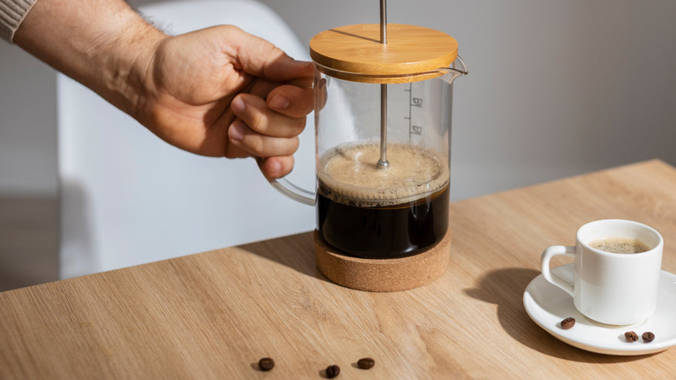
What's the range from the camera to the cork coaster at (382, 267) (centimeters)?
86.2
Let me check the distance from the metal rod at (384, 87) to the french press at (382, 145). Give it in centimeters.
4.3
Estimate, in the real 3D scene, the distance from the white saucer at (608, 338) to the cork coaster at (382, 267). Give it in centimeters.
17.1
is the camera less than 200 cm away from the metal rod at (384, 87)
Yes.
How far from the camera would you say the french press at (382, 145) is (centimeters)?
85.7
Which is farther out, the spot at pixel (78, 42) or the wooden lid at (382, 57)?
spot at pixel (78, 42)
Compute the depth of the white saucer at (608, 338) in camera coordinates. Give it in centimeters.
79.5
